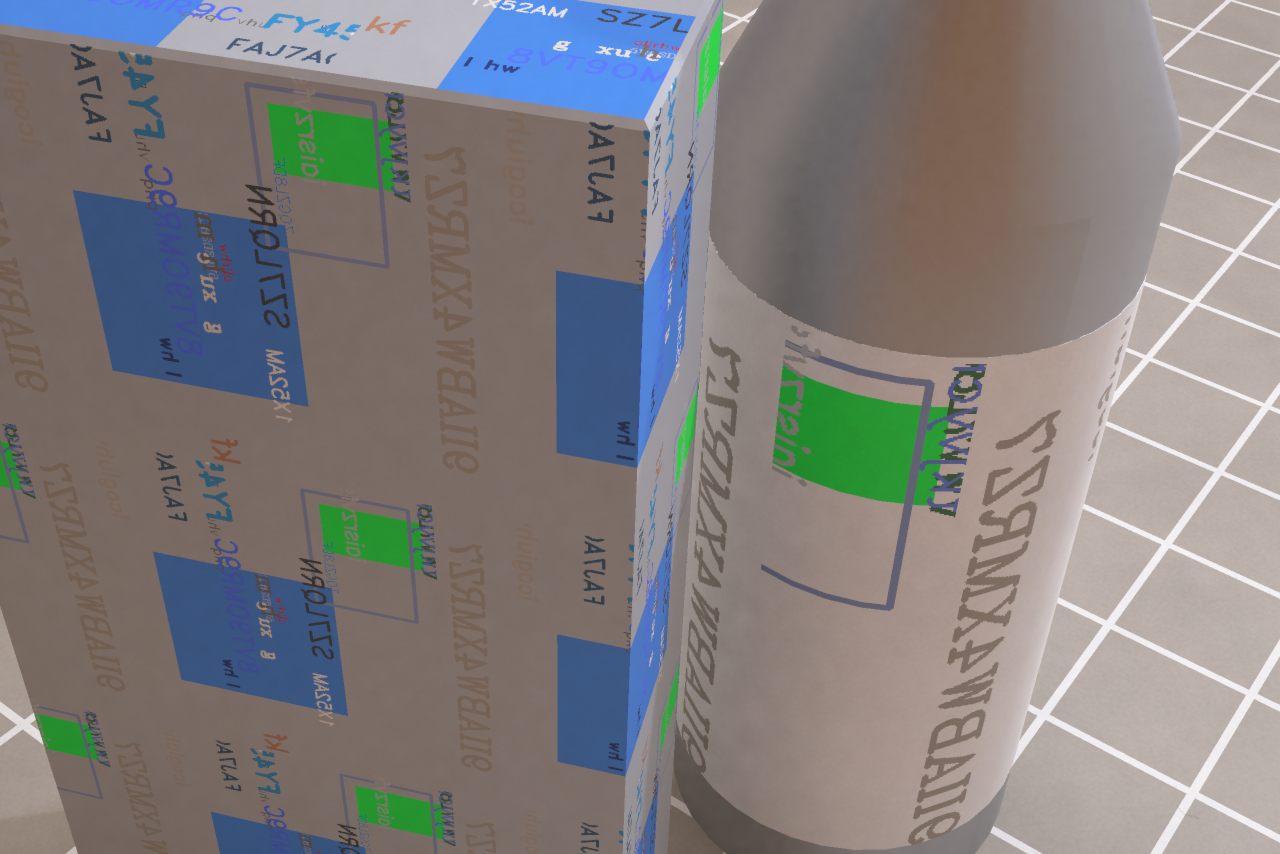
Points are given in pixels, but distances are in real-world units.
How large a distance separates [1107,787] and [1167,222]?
0.21 meters

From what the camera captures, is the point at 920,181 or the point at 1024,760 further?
the point at 1024,760

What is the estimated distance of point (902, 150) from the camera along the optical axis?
0.21 meters

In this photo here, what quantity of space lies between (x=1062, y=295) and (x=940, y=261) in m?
0.02

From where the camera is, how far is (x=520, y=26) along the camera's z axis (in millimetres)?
174

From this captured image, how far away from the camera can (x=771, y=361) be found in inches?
9.22

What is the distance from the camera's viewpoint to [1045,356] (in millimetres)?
224

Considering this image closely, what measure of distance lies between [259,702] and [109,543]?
32 mm

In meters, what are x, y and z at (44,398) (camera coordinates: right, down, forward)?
(-0.074, -0.004, 0.203)

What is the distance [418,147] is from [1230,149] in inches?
16.13

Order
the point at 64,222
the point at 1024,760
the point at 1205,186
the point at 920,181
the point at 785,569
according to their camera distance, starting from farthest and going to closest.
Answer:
1. the point at 1205,186
2. the point at 1024,760
3. the point at 785,569
4. the point at 920,181
5. the point at 64,222

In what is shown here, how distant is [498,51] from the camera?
0.17 meters

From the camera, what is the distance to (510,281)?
17.4 centimetres

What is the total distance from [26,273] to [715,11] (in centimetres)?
8.5

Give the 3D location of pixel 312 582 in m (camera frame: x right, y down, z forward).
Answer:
(-0.042, 0.020, 0.213)

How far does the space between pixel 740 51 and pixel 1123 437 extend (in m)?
0.21

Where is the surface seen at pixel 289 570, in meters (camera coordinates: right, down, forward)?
(-0.045, 0.019, 0.212)

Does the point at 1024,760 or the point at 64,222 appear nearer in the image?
the point at 64,222

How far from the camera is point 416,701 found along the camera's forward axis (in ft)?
0.73

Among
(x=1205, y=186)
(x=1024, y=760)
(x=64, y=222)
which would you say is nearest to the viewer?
(x=64, y=222)

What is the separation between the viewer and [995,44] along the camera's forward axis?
0.663 feet

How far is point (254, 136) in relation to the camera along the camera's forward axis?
0.560ft
